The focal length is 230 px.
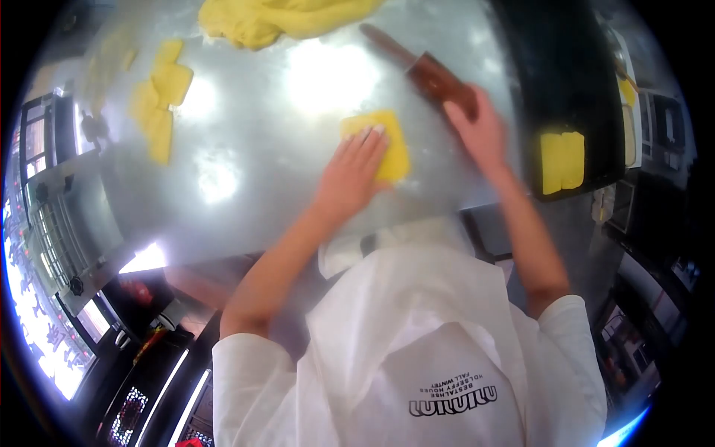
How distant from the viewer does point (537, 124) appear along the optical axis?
32.9 centimetres

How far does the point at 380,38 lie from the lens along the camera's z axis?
261 millimetres

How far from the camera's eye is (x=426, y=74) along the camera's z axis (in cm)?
27.6

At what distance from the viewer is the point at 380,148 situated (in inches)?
14.57

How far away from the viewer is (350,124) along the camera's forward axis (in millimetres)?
363

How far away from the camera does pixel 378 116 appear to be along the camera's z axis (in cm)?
36.4

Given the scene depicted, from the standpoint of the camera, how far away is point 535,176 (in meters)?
0.36

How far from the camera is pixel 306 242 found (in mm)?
354

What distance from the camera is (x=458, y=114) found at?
11.63 inches
